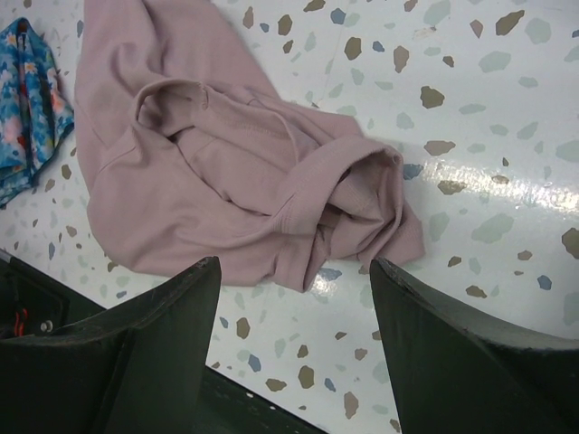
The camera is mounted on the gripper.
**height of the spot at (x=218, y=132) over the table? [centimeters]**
Relative to the table, the height of the spot at (x=218, y=132) is 3.2 centimeters.

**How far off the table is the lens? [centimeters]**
The lens's height over the table is 27.8 centimeters.

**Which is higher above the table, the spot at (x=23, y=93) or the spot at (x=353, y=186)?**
The one that's higher is the spot at (x=353, y=186).

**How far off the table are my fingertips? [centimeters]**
The tool tip's height over the table is 14.1 centimeters.

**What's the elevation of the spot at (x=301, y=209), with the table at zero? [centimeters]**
Measured up from the table, the spot at (x=301, y=209) is at 5.5 centimeters.

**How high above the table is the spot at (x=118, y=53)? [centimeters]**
The spot at (x=118, y=53) is 3.0 centimeters above the table.

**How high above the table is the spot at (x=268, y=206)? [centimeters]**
Relative to the table, the height of the spot at (x=268, y=206) is 2.2 centimeters.

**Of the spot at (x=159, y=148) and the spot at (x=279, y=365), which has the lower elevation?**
The one that's lower is the spot at (x=279, y=365).

